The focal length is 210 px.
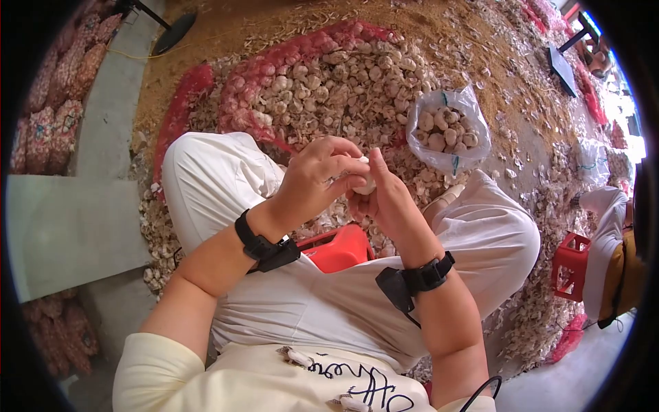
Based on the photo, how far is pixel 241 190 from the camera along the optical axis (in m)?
0.405

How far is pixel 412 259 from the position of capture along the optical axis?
0.844ft

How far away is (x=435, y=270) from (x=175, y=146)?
1.581 ft

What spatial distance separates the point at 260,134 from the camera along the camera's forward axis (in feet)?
2.172

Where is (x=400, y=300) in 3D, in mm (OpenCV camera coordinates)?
(100, 125, 261)

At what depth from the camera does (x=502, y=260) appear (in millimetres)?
241

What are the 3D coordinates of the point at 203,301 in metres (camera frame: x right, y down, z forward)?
(-0.188, 0.136, 0.256)

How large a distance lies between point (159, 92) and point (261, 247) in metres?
1.322

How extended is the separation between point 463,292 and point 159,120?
4.713 feet

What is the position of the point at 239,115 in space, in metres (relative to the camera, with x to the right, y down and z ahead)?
(-0.285, -0.305, 0.587)

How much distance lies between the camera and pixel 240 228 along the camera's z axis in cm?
27.6

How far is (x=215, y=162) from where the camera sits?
0.362m

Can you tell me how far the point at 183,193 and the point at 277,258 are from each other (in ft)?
0.686

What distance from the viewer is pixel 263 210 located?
27.3cm

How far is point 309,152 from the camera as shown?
24.5cm

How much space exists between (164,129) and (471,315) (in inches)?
51.48

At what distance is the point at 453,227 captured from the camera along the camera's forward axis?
1.134ft

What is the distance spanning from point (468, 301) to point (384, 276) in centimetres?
12.8
